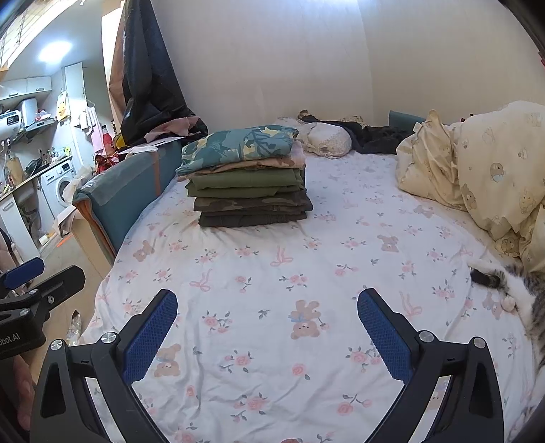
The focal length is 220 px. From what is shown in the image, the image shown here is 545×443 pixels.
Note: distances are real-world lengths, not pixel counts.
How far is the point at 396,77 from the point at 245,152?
1.352 metres

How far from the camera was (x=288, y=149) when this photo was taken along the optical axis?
19.41 inches

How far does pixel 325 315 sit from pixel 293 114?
1483 mm

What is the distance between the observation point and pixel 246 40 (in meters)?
1.141

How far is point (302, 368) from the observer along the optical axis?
25.0cm

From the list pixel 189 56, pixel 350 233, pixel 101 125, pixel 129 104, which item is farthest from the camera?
pixel 101 125

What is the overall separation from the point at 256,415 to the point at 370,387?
15.1cm

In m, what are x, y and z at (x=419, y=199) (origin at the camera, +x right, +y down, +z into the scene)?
(0.472, -0.073, 0.588)

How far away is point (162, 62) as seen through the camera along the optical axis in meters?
0.935

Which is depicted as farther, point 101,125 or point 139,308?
point 101,125

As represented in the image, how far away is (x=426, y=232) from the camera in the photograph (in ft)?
1.475

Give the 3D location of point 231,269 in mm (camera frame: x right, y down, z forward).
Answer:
(-85, 100, 440)

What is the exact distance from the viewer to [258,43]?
116.3cm

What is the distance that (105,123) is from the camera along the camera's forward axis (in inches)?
83.60

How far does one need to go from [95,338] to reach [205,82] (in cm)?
158.2

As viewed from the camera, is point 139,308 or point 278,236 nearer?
point 139,308

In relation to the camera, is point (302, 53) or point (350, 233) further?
point (302, 53)

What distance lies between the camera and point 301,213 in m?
0.562

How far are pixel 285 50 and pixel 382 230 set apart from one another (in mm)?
1447

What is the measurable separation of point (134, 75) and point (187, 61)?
1.948ft

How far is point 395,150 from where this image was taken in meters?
0.984

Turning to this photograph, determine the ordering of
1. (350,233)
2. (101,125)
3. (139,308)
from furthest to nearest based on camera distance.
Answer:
(101,125) → (350,233) → (139,308)

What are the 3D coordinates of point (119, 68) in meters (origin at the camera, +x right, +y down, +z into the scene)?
(-0.835, -0.858, 0.754)
